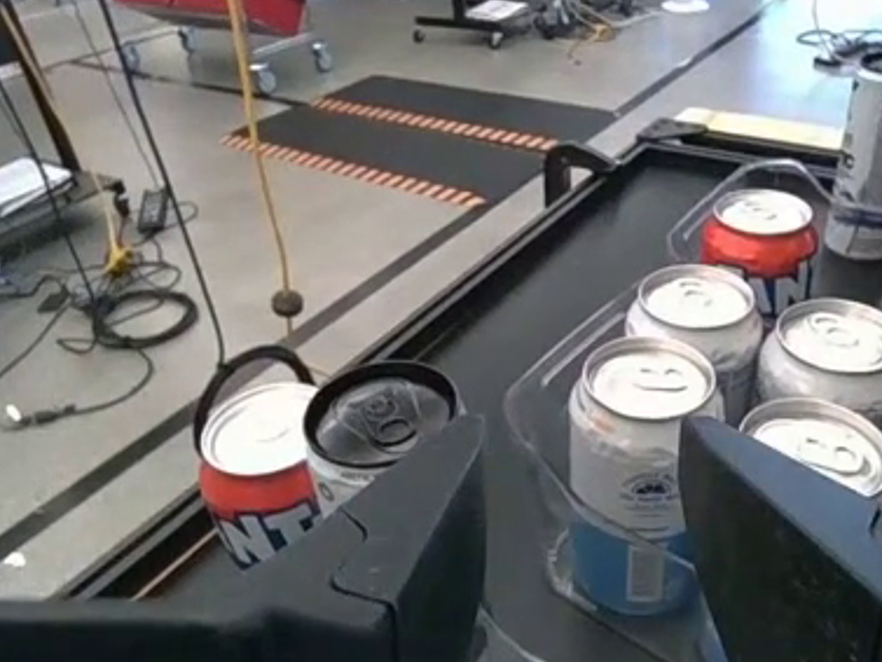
<question>If we want the gripper farther from the silver-white can at column 693, row 302, do we nudge it right or left?</question>
<answer>left</answer>
<question>If the dark can at column 387, row 405 were slid to the silver-white can at column 693, row 302, which way would it move in the image, down or up?</question>
<answer>up</answer>
<question>The dark can at column 387, row 405 is the target. Which way does the silver-white can at column 693, row 302 have to move in the image to reach it, right or left?</question>
<answer>left</answer>
<question>Will the fingertips stop short of the dark can at column 387, row 405 if the gripper is pushed forward 30 centimeters? Yes or no?</question>
<answer>no</answer>
